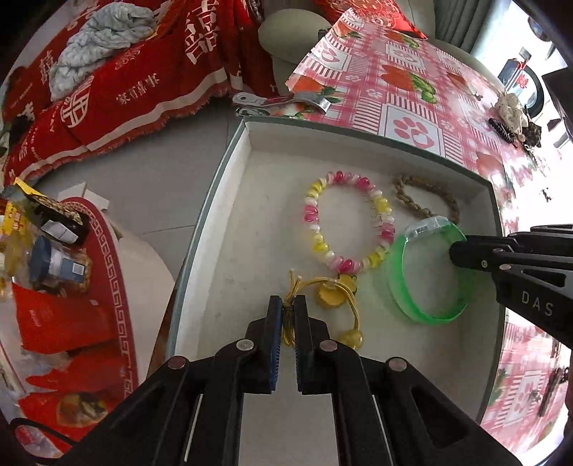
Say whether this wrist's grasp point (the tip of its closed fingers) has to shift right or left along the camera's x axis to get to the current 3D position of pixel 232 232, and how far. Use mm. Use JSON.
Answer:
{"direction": "left", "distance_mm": 37}

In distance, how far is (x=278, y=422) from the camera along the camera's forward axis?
4.22 inches

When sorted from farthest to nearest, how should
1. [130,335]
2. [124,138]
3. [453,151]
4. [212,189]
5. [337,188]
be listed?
[124,138] → [130,335] → [453,151] → [337,188] → [212,189]

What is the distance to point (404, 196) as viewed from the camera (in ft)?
0.48

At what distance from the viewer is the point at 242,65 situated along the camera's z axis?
0.59m

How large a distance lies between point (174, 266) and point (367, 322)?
73.5cm

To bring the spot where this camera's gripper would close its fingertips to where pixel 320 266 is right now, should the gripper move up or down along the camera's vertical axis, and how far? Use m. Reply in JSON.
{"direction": "up", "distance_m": 0.022}

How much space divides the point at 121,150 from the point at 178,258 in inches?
29.81

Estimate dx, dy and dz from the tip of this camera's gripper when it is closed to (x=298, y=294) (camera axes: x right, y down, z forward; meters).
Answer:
(0.006, -0.005, 0.000)

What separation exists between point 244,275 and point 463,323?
0.550 feet

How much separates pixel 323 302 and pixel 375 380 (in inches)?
2.64

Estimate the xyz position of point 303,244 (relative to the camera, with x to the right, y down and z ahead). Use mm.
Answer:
(9, 0, 141)

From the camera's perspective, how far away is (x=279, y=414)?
0.357 feet

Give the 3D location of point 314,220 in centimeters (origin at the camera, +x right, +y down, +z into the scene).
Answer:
(1.6, -1.6, 13.9)

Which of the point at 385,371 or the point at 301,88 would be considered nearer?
the point at 385,371

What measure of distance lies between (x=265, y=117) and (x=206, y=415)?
6.42 inches

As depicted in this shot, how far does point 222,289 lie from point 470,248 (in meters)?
0.17

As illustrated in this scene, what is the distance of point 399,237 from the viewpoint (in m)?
0.14

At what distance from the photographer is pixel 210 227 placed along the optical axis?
0.405 ft

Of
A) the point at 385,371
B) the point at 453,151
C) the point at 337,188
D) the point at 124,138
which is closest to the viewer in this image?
the point at 385,371

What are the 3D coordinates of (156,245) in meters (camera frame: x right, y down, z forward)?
(-0.499, 0.003, 0.726)

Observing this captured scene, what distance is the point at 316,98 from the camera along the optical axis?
186 mm

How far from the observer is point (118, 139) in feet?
2.46

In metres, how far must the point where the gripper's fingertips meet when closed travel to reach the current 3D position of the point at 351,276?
0.04

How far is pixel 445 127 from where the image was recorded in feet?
0.60

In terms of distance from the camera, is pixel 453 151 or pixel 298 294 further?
pixel 453 151

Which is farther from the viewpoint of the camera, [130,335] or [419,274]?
[130,335]
